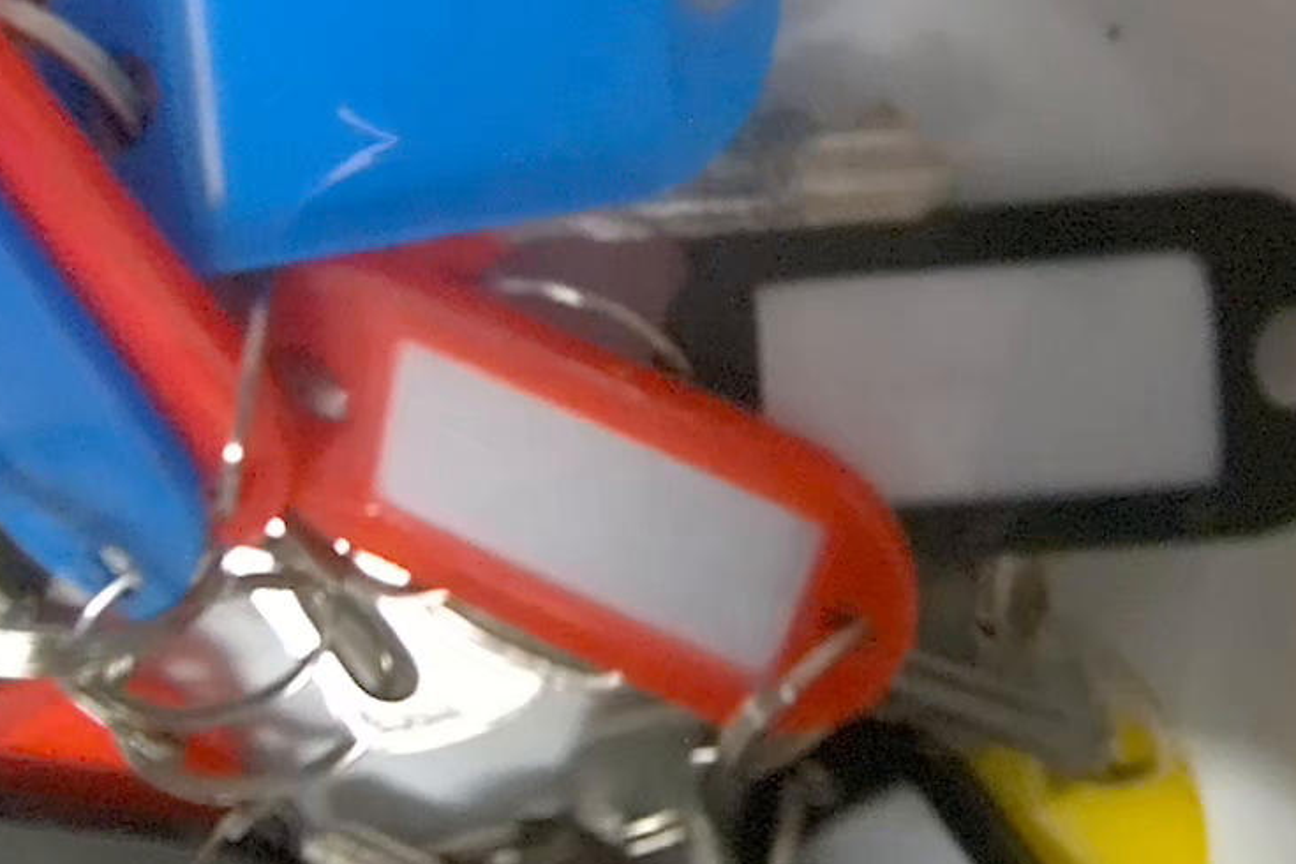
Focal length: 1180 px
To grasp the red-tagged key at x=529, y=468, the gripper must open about 2 cm.
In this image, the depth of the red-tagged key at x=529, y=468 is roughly 8 cm.
